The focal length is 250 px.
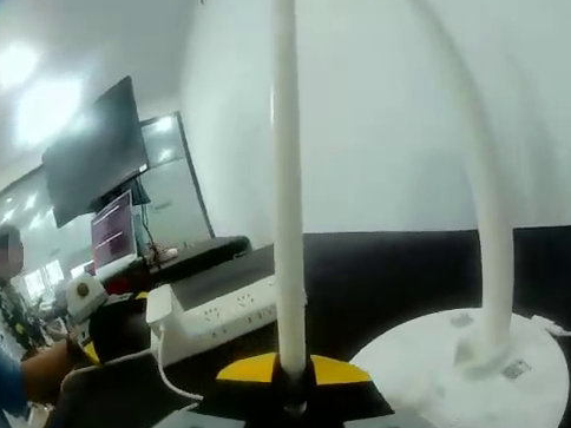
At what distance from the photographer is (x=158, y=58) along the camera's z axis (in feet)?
5.949

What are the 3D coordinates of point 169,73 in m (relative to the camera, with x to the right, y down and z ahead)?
(-1.182, -1.474, 2.083)

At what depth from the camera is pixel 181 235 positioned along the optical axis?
263.9 cm

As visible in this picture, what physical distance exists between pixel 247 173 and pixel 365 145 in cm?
84.3

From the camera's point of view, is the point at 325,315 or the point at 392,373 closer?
the point at 392,373

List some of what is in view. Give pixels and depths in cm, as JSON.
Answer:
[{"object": "power strip", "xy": [214, 308], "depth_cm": 27.8}]

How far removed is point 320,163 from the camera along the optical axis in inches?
27.70

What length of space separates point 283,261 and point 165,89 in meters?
2.908

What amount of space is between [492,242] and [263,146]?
1.003m

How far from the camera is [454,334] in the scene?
12.4cm

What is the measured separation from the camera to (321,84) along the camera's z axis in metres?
0.591

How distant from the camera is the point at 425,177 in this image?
41.6 centimetres

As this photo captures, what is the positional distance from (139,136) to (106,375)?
2.242 ft

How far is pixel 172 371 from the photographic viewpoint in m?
0.205

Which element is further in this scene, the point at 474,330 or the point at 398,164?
the point at 398,164

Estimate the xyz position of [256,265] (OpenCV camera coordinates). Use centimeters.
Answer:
(-7.1, 12.6, 60.2)

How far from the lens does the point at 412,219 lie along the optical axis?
47.1 cm

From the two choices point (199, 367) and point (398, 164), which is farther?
point (398, 164)
